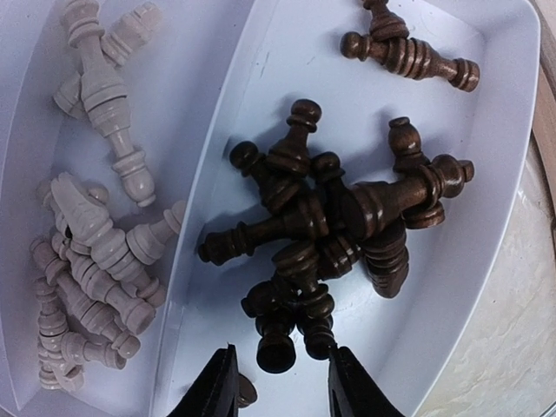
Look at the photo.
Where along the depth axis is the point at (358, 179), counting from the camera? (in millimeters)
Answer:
Around 118 mm
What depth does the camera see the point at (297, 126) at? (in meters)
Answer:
Around 0.108 m
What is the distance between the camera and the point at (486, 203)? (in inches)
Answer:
Around 3.8 in
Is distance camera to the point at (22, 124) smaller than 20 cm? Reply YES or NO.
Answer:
YES
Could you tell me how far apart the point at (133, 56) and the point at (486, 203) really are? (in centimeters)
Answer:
Around 15.3 cm
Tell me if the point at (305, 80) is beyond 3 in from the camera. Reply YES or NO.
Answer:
YES
